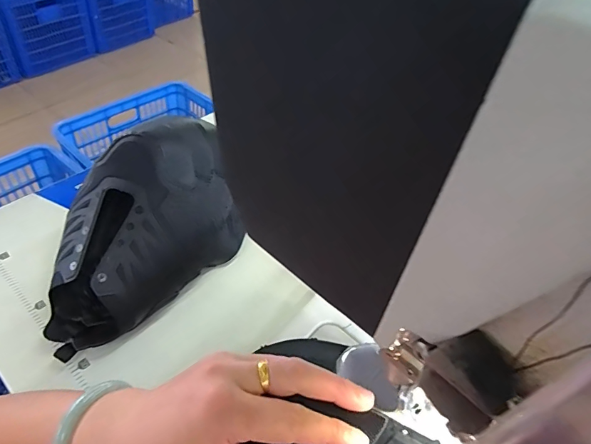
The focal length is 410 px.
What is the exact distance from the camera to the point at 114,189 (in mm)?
416

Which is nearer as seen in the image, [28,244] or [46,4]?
[28,244]

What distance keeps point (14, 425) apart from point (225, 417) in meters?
0.21

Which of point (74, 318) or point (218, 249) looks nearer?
point (74, 318)

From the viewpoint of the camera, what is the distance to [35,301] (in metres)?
0.46

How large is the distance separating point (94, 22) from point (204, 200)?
2.50 meters

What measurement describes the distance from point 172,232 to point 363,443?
273 millimetres

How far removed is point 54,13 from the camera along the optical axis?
2174 mm

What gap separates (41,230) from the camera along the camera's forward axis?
53.1 centimetres

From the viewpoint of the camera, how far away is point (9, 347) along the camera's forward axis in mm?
410

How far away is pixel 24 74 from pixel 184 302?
241.7 centimetres

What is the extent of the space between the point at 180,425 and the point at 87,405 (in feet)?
0.28

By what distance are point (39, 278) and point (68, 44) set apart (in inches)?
93.15

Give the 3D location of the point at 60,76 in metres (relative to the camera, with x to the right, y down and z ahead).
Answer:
(-1.408, -0.867, 2.318)

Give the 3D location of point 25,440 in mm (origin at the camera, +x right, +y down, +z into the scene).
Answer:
(-205, 166, 292)

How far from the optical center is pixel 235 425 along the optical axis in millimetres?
202

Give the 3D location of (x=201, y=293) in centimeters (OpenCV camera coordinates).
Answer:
(-11.8, 8.8, 49.8)

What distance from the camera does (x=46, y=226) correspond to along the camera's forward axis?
536 millimetres

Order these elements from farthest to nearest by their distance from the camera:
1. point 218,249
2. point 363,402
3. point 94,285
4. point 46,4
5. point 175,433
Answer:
1. point 46,4
2. point 218,249
3. point 94,285
4. point 363,402
5. point 175,433

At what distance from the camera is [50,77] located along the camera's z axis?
2.27m

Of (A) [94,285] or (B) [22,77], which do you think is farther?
(B) [22,77]

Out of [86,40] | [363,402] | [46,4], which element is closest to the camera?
[363,402]

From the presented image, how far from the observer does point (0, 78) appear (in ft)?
6.90
